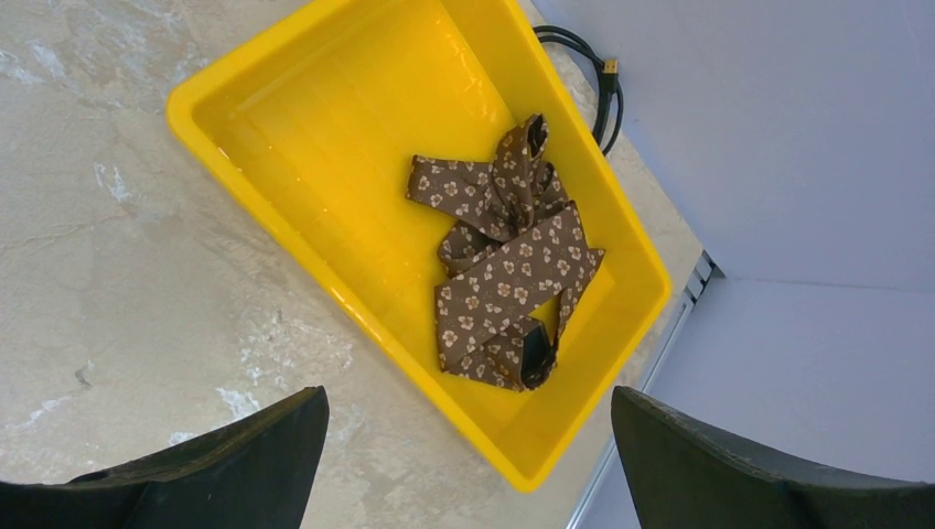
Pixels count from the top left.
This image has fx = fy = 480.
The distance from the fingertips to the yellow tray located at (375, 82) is 29.1 cm.
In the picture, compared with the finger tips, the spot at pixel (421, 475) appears lower.
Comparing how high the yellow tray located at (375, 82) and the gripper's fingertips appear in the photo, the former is higher.
